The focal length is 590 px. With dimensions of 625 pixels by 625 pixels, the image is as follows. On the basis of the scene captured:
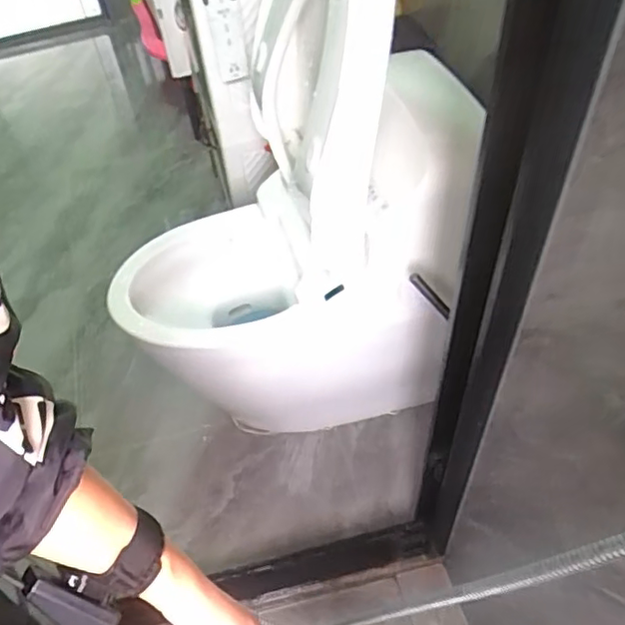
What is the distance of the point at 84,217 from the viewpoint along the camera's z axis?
177.0 centimetres

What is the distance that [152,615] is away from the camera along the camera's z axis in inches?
41.81

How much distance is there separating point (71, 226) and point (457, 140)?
1318mm

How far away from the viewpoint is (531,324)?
57.7cm

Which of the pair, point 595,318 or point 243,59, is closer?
point 595,318

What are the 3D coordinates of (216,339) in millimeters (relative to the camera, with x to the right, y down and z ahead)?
(-168, 49, 1006)

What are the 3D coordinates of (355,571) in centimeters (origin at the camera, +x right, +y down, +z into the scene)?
(7.6, 47.5, 106.6)

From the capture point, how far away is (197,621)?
1.397 feet

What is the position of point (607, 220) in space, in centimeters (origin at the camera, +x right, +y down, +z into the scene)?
(20.9, -6.5, 45.2)

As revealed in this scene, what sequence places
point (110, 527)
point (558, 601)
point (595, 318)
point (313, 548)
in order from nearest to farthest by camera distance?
point (110, 527), point (595, 318), point (558, 601), point (313, 548)

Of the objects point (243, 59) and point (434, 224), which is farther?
point (243, 59)

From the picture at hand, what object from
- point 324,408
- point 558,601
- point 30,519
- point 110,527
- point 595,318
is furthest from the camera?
point 324,408

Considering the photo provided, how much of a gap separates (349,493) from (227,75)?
0.928m

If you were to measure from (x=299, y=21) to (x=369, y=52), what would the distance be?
13.2cm

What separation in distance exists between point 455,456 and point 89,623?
0.599 meters

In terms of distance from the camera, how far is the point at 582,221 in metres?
0.478

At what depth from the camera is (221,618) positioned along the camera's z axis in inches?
17.03

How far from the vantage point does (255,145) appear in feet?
4.591

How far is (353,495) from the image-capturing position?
123.2 centimetres

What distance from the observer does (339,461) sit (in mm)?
1284

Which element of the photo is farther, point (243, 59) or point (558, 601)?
point (243, 59)

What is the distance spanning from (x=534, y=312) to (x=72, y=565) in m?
0.442

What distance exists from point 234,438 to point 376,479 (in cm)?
32.5
